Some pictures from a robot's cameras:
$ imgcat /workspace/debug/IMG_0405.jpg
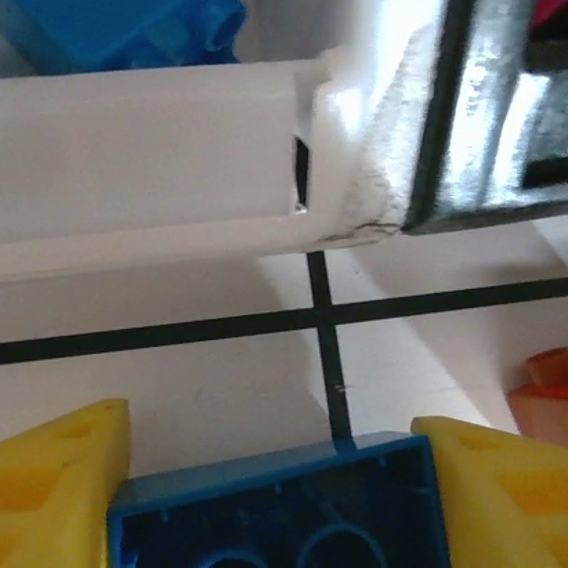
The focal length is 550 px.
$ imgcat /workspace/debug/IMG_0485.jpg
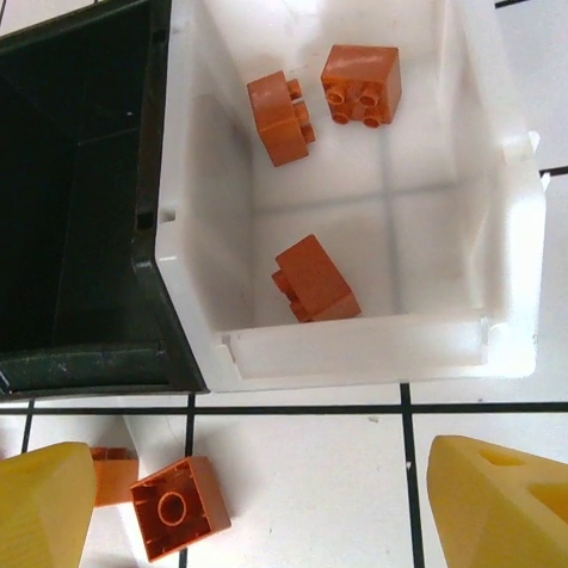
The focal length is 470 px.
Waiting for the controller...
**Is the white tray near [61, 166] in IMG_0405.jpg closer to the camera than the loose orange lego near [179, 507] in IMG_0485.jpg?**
Yes.

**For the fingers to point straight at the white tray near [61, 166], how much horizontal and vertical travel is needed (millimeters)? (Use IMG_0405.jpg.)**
Left by 25 millimetres, then up by 52 millimetres.

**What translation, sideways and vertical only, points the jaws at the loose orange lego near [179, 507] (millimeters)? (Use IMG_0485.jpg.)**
Left by 31 millimetres, then down by 97 millimetres.

